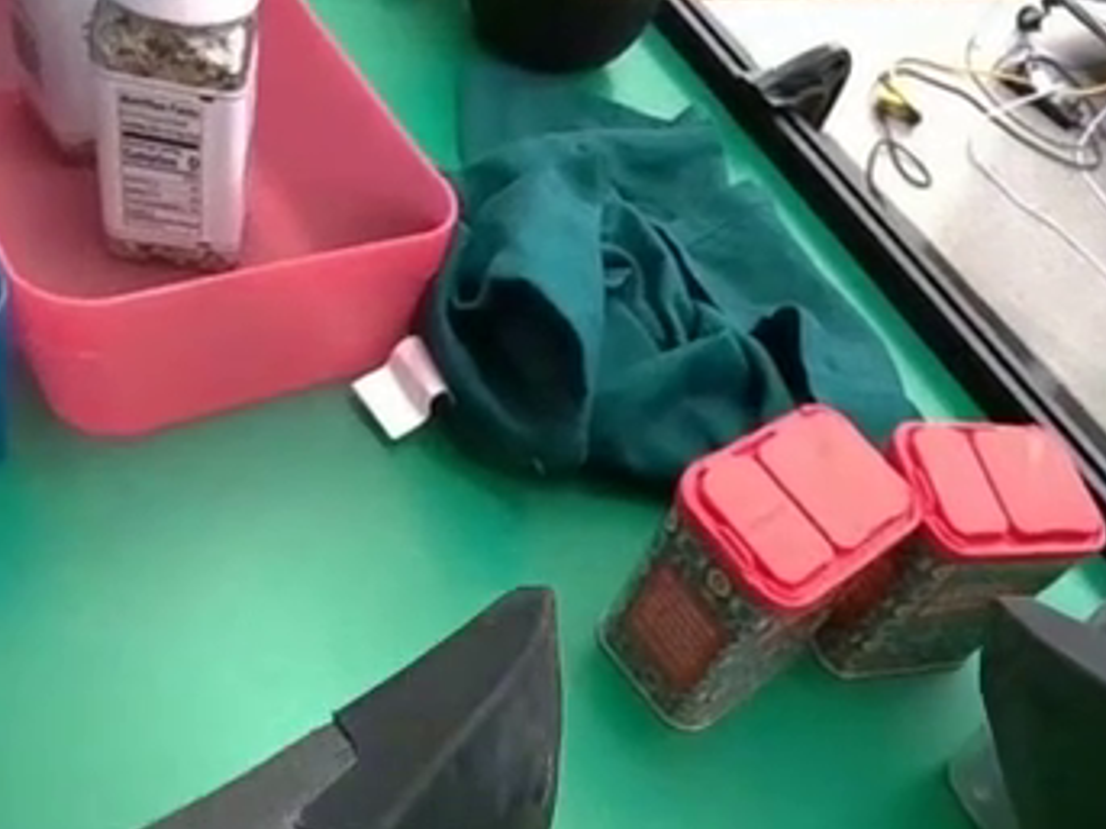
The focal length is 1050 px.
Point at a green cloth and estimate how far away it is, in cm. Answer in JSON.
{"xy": [640, 324], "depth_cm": 37.4}
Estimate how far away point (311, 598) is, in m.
0.305
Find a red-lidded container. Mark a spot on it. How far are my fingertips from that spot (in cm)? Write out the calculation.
Where the fingertips would meet: at (786, 631), depth ≈ 10.9 cm
Red-lidded container: at (794, 501), depth ≈ 28.2 cm
Forward = object depth - fingertip depth = 28.2 - 10.9 = 17.3 cm
Right of the fingertips ≈ 1.9 cm
Down from the fingertips ≈ -0.5 cm
Straight-line distance = √(forward² + right² + down²) = √(17.3² + 1.9² + (-0.5)²) = 17.4 cm
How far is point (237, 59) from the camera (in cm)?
30.8
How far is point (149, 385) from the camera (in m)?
0.299
